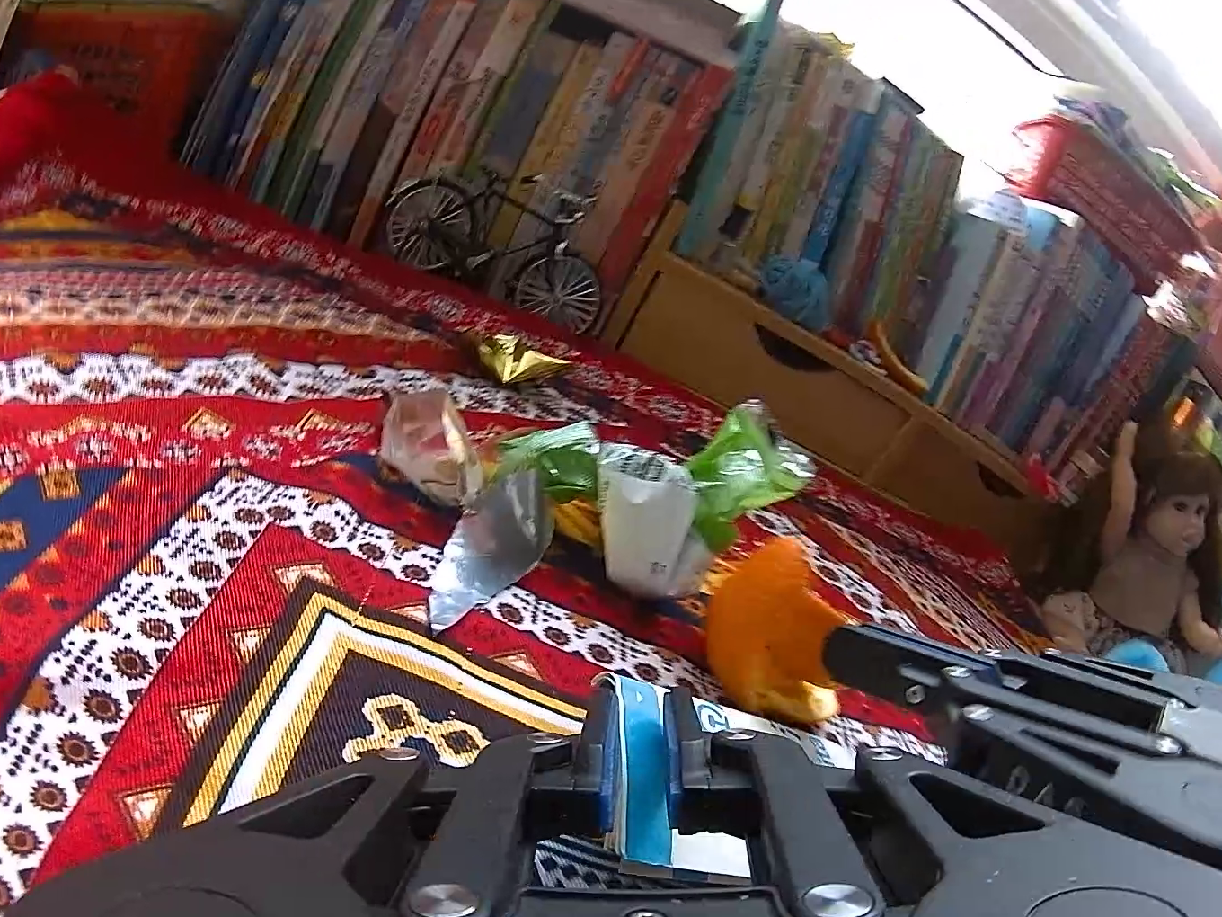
Q1. Suppose the doll and the white torn packet seen at x=650, y=531 were shifted, keeping their distances from the camera, so it looked straight through both. Which would be in front, the white torn packet seen at x=650, y=531 or the doll?
A1. the white torn packet

Q2. The arm must reach the orange peel, starting from the silver foil strip; which direction across the image is that, left or right?
A2. right

Q3. If the silver foil strip and the doll were towed in a line straight toward the camera, would the silver foil strip be in front?
A3. yes

Q4. If we keep only the pixel columns to the right of the silver foil strip's center, is the orange peel's center kept?
A4. yes

Q5. To set a block down between the doll and the crumpled green wrapper in the image, which side of the crumpled green wrapper should it go on, right or left?
A5. right

